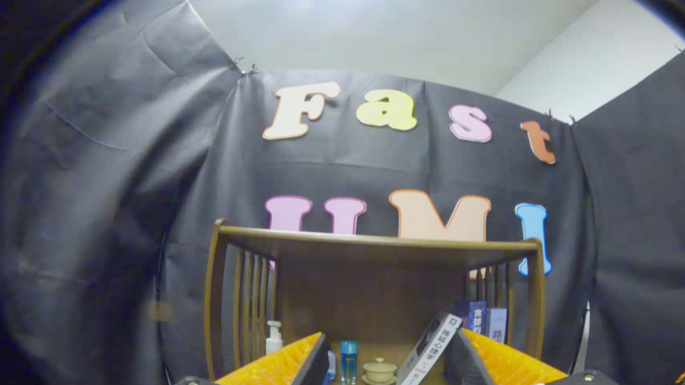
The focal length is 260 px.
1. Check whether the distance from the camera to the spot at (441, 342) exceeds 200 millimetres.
yep
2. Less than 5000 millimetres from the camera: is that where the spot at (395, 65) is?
yep
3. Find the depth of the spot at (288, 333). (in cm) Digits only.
59.4
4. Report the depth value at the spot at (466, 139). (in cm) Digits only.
95.5
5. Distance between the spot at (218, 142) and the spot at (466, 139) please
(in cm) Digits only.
94.2
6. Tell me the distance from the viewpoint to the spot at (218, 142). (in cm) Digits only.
85.7
